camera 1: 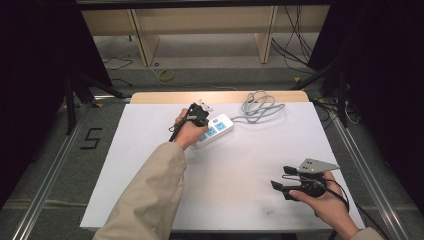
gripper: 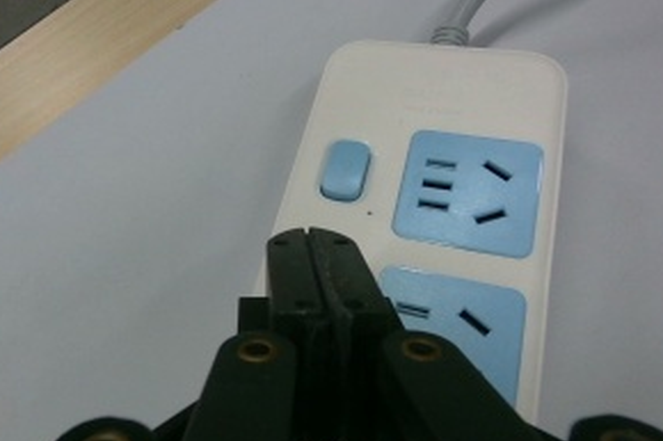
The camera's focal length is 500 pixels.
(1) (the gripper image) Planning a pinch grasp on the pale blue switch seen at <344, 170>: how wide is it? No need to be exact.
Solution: 0.01 m
